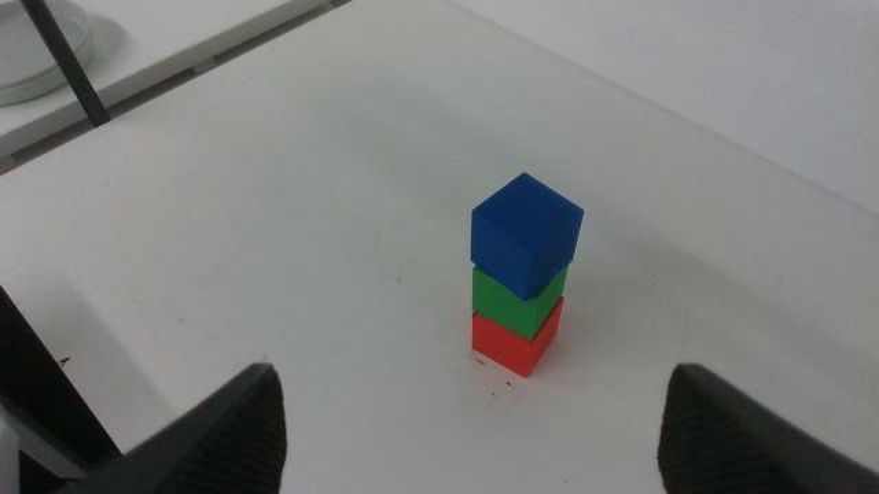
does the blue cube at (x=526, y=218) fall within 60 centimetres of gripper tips Yes.
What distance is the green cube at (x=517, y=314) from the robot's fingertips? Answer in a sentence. From the fingertips, the distance to the green cube at (x=517, y=314) comes to 30.2 centimetres.
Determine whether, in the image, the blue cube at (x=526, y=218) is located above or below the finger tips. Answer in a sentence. The blue cube at (x=526, y=218) appears above the finger tips in the image.
